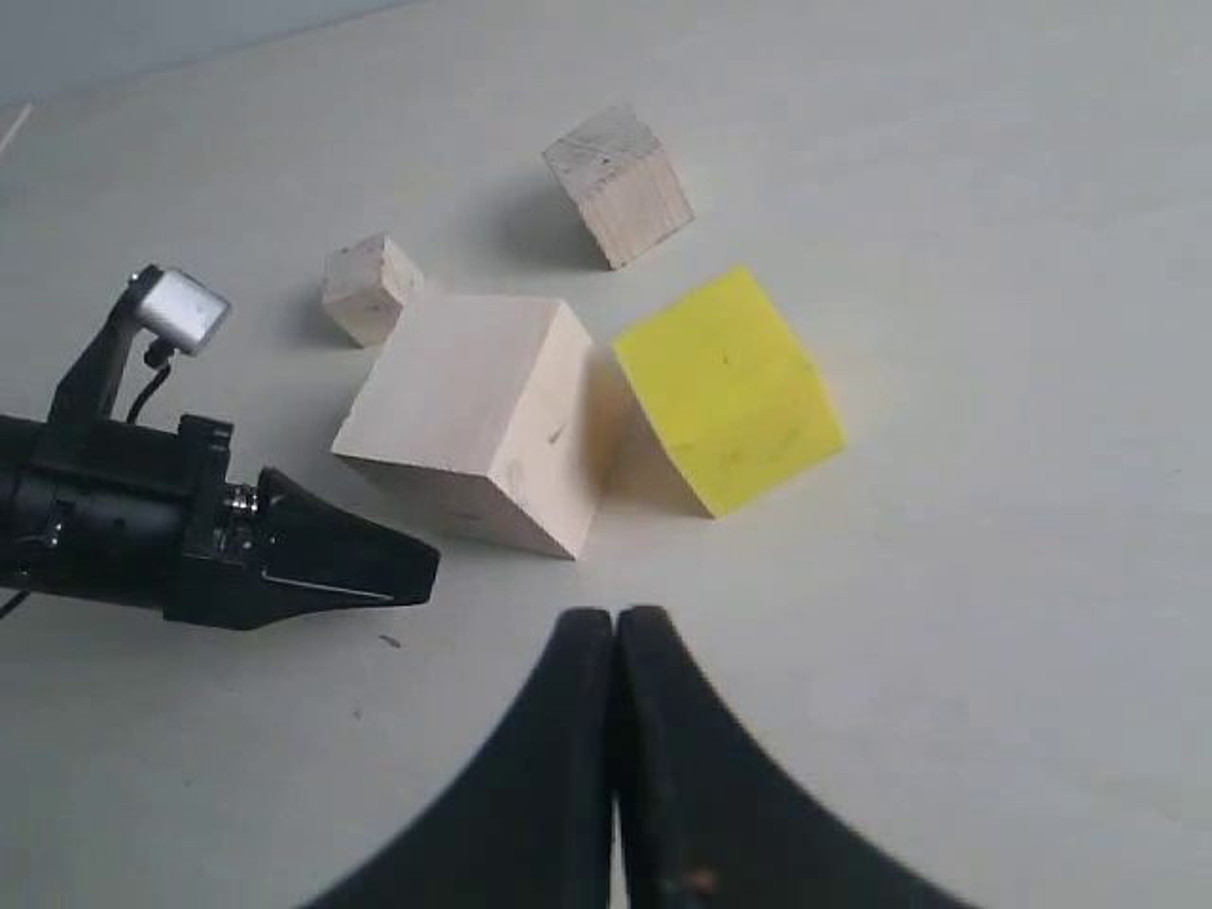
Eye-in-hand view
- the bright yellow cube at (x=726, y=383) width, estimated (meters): 0.060
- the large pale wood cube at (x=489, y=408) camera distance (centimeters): 35.2
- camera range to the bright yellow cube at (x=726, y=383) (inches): 13.4
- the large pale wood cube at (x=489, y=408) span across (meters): 0.108
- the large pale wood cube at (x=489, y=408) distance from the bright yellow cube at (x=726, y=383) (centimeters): 8.9
